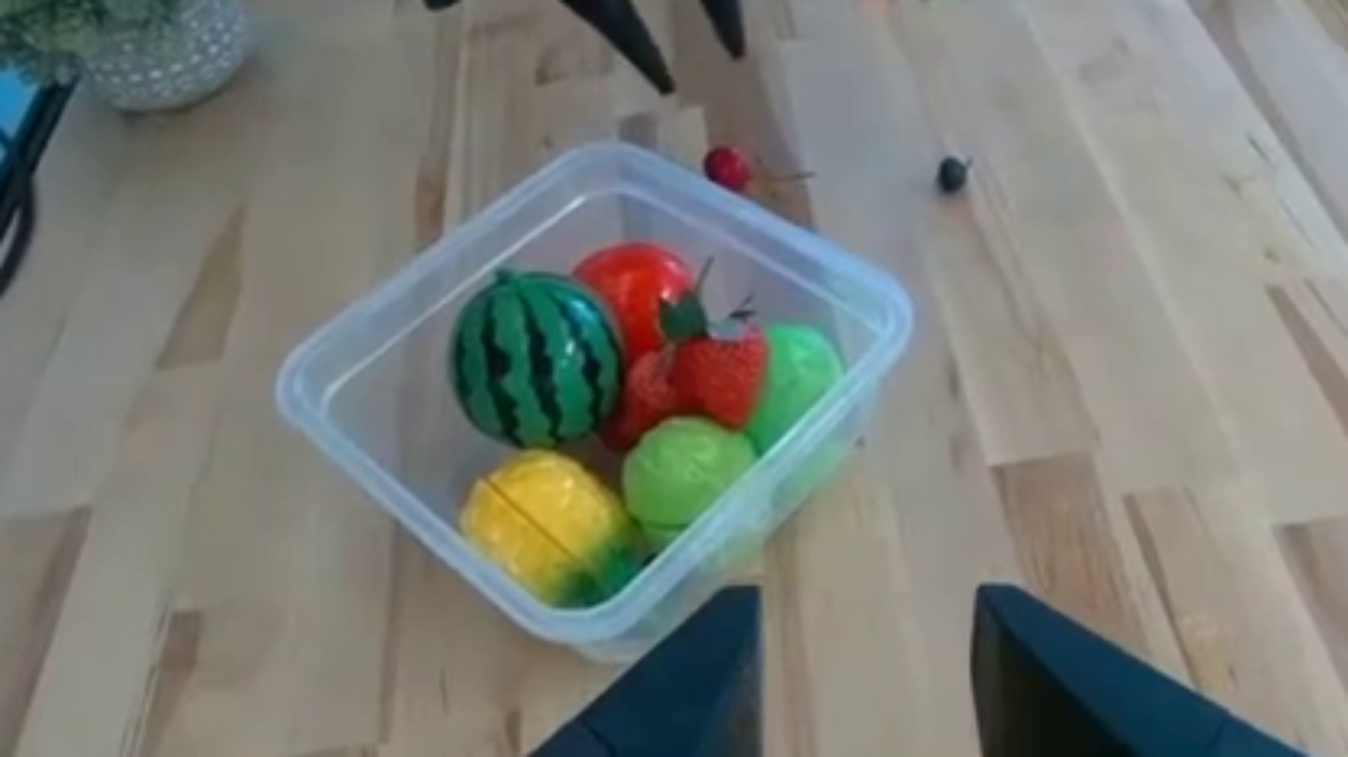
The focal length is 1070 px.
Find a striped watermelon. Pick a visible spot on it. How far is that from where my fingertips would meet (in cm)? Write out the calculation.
Where the fingertips would meet: pixel (891, 628), depth ≈ 10.9 cm
Striped watermelon: pixel (538, 354), depth ≈ 36.9 cm
Forward = object depth − fingertip depth = 36.9 − 10.9 = 26.0 cm
Right of the fingertips ≈ -9.7 cm
Down from the fingertips ≈ -5.0 cm
Total distance = √(forward² + right² + down²) = √(26.0² + (-9.7)² + (-5.0)²) = 28.2 cm
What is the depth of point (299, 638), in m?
0.385
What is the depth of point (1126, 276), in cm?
46.1
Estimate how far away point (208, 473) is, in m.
0.436
